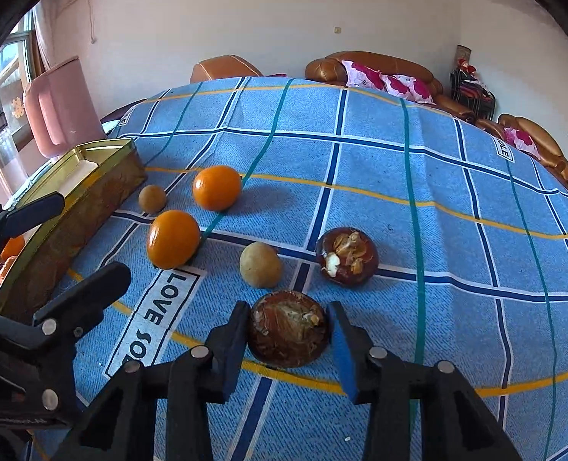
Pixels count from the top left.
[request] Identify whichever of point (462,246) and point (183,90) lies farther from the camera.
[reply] point (183,90)
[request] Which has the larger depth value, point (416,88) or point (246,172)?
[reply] point (416,88)
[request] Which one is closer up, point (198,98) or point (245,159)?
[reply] point (245,159)
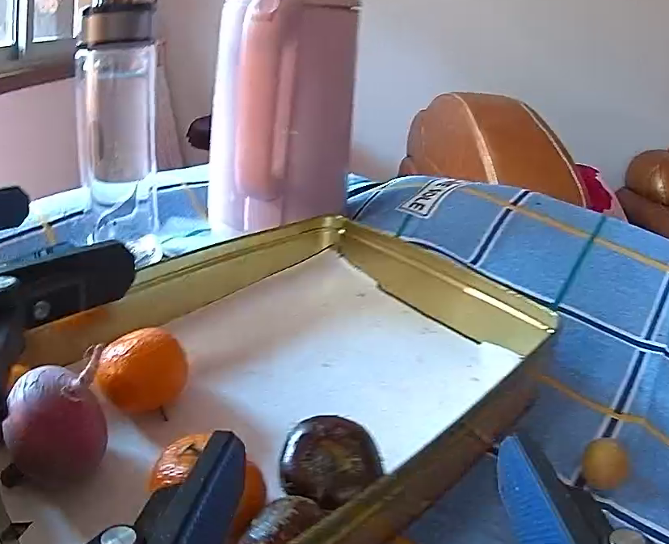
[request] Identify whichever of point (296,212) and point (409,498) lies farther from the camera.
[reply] point (296,212)
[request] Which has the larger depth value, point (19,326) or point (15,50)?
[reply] point (15,50)
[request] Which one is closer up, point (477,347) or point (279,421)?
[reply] point (279,421)
